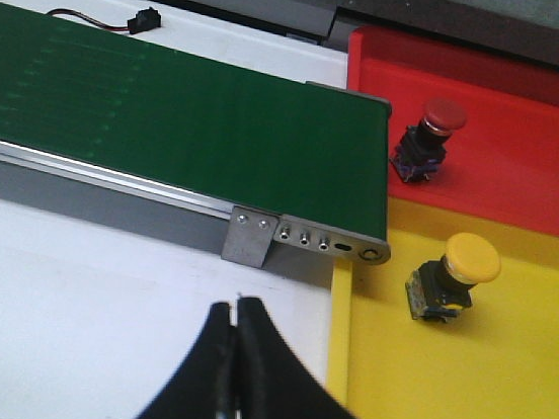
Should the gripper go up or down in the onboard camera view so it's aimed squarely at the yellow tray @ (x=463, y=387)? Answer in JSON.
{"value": "down"}

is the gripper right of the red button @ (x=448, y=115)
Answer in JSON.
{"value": false}

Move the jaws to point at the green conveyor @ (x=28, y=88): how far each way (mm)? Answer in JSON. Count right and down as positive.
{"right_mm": -156, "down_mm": -20}

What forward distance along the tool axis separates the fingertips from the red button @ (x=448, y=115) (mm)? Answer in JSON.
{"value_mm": 320}

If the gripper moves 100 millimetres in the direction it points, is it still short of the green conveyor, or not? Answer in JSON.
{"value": true}

